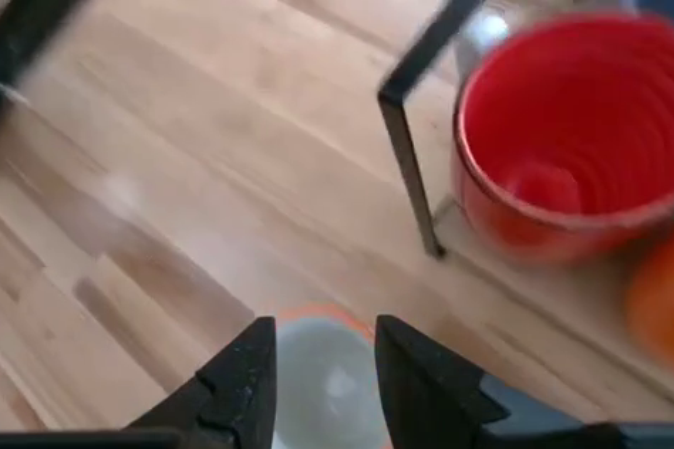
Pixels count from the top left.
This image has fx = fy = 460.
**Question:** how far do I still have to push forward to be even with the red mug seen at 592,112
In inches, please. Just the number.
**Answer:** 4.1

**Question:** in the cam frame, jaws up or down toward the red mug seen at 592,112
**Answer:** up

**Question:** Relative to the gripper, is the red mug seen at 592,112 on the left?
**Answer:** no

